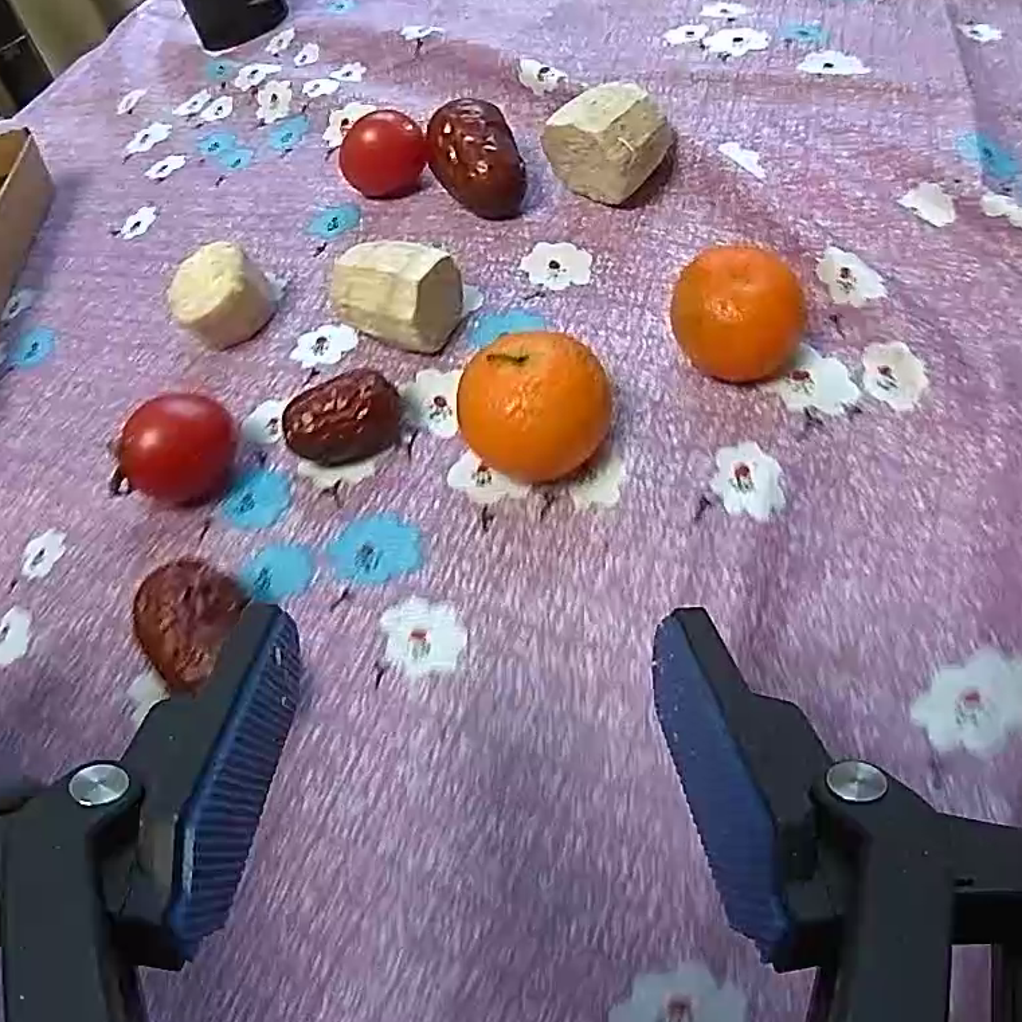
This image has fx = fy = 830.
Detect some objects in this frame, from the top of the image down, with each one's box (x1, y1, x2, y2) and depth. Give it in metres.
1. beige cut root piece: [541, 82, 676, 205], 0.236 m
2. brown dried date: [426, 98, 526, 219], 0.257 m
3. red cherry tomato: [338, 110, 428, 199], 0.276 m
4. beige cut root piece: [329, 240, 463, 353], 0.222 m
5. beige cut root piece: [167, 240, 277, 349], 0.248 m
6. brown dried date: [281, 369, 402, 466], 0.208 m
7. red cherry tomato: [114, 393, 238, 505], 0.208 m
8. brown dried date: [132, 559, 247, 693], 0.173 m

